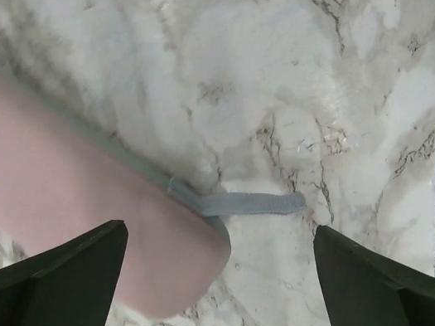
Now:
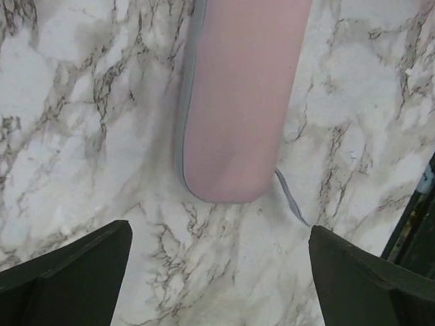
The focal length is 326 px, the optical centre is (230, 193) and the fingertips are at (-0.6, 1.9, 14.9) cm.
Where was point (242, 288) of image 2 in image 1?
out of view
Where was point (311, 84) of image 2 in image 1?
[187, 111]
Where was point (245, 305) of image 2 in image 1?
out of view
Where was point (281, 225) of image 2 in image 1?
[272, 264]
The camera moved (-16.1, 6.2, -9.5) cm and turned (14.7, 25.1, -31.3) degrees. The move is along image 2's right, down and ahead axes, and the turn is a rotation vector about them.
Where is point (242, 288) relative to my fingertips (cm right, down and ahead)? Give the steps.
Same point in image 1: out of view, so can't triangulate
Estimated depth ~ 30.6 cm
Right of the camera = (x - centre x) * depth / focal length = (242 - 230) * 30.6 / 326 = 1.1 cm
Down from the camera = (y - centre y) * depth / focal length = (288 - 193) * 30.6 / 326 = 8.9 cm
Offset = (right, down, depth) - fingertips = (1.1, 8.9, 30.6) - (-0.6, 1.9, 14.9) = (1.7, 7.0, 15.7) cm
Between the fingers? no
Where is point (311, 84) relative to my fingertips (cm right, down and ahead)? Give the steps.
Same point in image 1: (187, 111)
Lens distortion: small
Without the rotation = (187, 111) rotated by (-14.7, -25.1, 31.3) degrees = (69, 136)
Shift in x = 69 - 311 = -242 px
Pixels from centre = 69 - 230 = -161 px
Depth = (focal length * move right - pixels from centre * move ahead) / shift = (326 * (-16.1) - (-161) * (-9.5)) / (-242) = (-5248.6 - 1529.5) / (-242) = -6778.1 / (-242) = 28.0 cm
Right of the camera = (x - centre x) * depth / focal length = (311 - 230) * 28.0 / 326 = 7.0 cm
Down from the camera = (y - centre y) * depth / focal length = (84 - 193) * 28.0 / 326 = -9.4 cm
Offset = (right, down, depth) - fingertips = (7.0, -9.4, 28.0) - (-0.6, 1.9, 14.9) = (7.6, -11.3, 13.1) cm
Between the fingers? no
